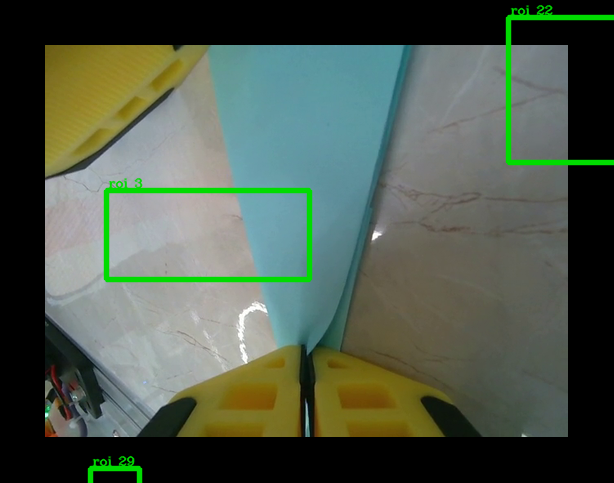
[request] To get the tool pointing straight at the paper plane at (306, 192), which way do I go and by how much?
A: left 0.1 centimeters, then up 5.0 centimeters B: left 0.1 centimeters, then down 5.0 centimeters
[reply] A: left 0.1 centimeters, then up 5.0 centimeters
